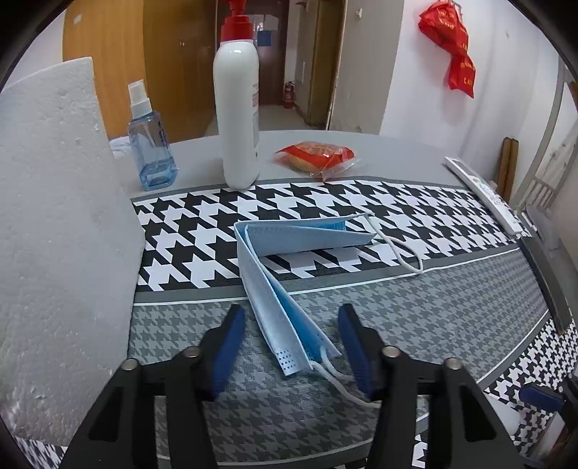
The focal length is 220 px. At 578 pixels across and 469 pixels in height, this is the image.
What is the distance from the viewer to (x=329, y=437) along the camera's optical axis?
0.09 m

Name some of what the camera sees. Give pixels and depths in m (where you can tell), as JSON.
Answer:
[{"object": "light blue face mask", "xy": [277, 289]}, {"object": "blue spray bottle", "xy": [149, 141], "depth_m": 0.177}, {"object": "white pump bottle", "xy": [236, 108], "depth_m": 0.150}, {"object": "red snack packet", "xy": [316, 155], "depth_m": 0.226}, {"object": "big foam block", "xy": [54, 235]}]

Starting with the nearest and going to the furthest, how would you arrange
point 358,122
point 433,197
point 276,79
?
1. point 433,197
2. point 358,122
3. point 276,79

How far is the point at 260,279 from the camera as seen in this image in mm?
114

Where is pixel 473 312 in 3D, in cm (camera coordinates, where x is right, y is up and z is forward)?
(15.3, -5.1, 13.4)

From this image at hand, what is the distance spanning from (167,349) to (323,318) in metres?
0.10

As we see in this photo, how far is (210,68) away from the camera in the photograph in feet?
6.72

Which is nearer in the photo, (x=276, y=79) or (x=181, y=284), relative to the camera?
(x=181, y=284)

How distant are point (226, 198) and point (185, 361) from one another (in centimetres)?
16.4

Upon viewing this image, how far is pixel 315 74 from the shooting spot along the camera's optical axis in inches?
73.54

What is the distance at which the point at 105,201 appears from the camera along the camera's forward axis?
0.326 ft

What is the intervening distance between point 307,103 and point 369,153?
2610 mm

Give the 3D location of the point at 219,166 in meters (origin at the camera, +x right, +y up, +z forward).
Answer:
(-0.085, 0.101, 0.244)

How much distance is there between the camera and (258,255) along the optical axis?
0.488 feet

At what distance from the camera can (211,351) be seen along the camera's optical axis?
0.256 ft

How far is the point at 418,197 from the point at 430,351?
185 mm

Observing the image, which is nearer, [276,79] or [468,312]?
[468,312]

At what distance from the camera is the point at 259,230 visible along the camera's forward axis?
0.412 feet
